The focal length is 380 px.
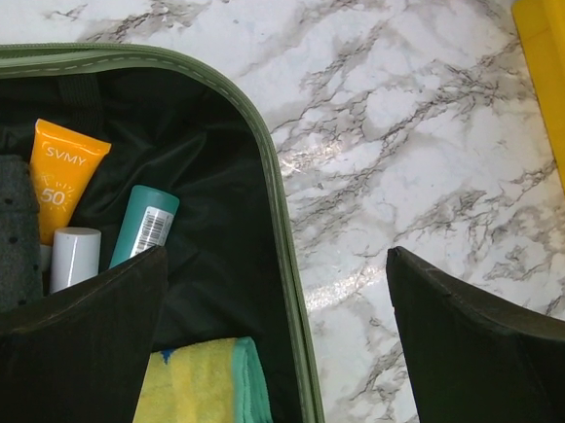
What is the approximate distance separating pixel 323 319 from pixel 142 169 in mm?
219

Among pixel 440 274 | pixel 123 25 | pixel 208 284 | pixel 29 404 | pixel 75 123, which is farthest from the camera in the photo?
pixel 123 25

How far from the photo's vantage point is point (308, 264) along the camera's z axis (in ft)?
1.230

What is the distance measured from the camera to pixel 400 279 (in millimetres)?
131

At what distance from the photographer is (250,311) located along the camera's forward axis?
0.980 feet

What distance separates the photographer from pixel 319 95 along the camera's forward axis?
38.7 cm

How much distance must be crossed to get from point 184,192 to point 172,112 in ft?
0.211

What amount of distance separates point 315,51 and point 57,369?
0.374 m

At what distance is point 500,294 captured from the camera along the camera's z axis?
437mm

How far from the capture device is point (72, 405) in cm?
8.7

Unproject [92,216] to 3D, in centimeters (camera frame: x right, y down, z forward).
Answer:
(-14.5, 0.4, 29.3)

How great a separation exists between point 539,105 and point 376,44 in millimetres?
236

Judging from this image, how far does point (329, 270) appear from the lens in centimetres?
38.0

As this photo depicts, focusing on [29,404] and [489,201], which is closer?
[29,404]

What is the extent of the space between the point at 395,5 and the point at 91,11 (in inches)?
12.19

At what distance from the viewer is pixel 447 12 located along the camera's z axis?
0.436 m

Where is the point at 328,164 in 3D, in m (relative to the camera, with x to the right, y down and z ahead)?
(0.047, -0.047, 0.386)

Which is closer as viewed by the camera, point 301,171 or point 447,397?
point 447,397

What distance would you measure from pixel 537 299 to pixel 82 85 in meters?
0.519

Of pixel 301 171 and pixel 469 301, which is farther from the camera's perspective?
pixel 301 171

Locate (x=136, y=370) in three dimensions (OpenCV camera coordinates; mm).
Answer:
(-46, 50, 121)

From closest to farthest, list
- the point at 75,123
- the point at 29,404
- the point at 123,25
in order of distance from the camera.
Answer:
the point at 29,404 → the point at 75,123 → the point at 123,25

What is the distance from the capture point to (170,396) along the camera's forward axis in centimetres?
28.7
